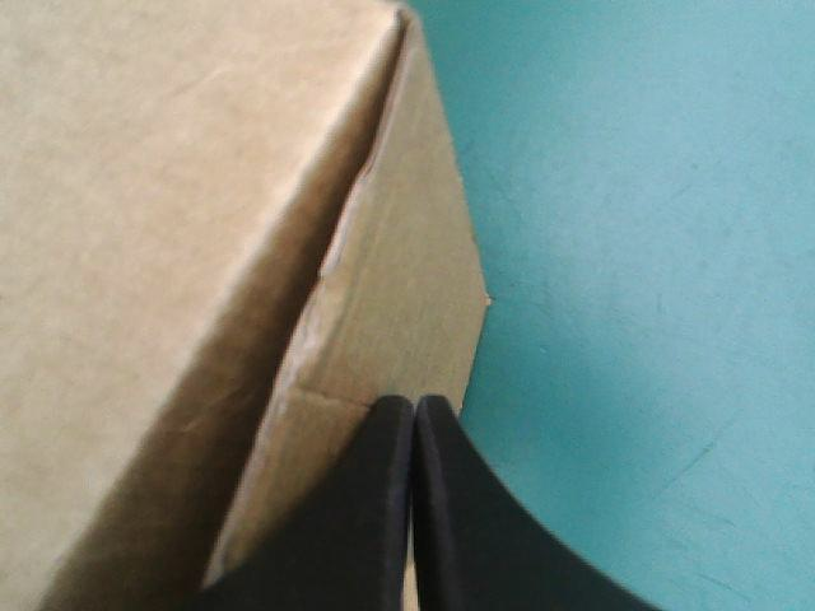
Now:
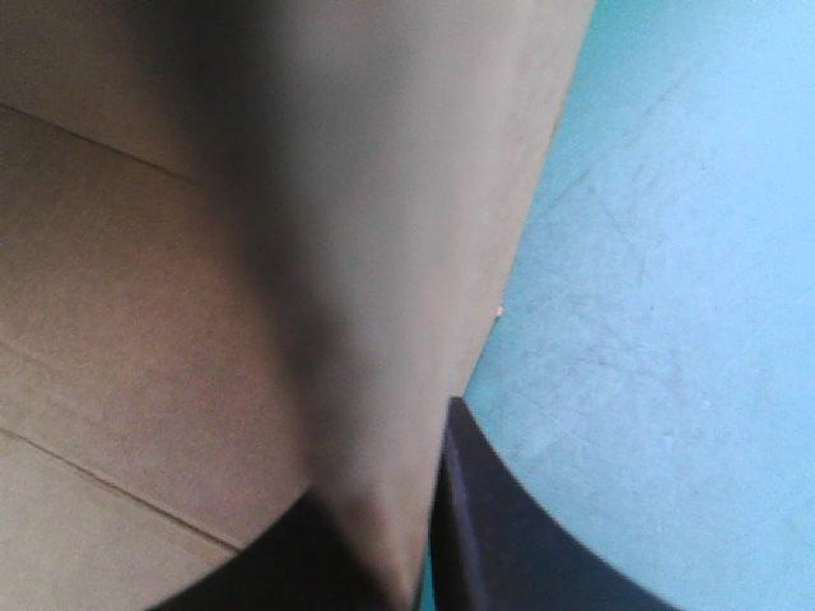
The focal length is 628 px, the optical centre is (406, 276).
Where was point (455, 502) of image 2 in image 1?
on the gripper
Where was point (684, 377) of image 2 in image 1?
[553, 314]
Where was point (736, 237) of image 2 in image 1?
[592, 197]
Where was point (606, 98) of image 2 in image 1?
[487, 89]
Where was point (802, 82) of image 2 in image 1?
[650, 46]
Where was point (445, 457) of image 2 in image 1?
on the gripper
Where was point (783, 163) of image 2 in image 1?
[631, 127]
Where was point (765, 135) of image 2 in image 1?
[617, 103]
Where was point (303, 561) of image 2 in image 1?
on the gripper
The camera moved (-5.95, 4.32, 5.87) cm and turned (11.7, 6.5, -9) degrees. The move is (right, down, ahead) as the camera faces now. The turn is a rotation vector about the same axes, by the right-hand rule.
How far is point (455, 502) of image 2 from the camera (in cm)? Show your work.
Same point in image 1: it moves with the camera, so can't triangulate
Estimated depth ~ 8.2 cm
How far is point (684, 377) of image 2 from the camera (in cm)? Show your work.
Same point in image 1: (553, 314)
Lens distortion: small
Without the rotation = (553, 314) rotated by (-11.7, -6.5, 9) degrees = (466, 461)
Parallax in x = 466 - 684 = -218 px
Pixels from centre = 466 - 406 = 60 px
Depth = (focal length * move right - pixels from centre * move ahead) / parallax = (628 * (-5.95) - 60 * 5.87) / (-218) = (-3736.6 - 352.2) / (-218) = -4088.8 / (-218) = 18.8 cm
